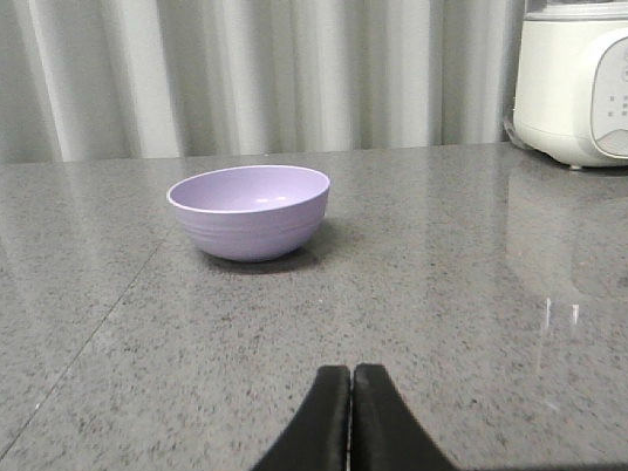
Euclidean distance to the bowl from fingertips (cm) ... 32
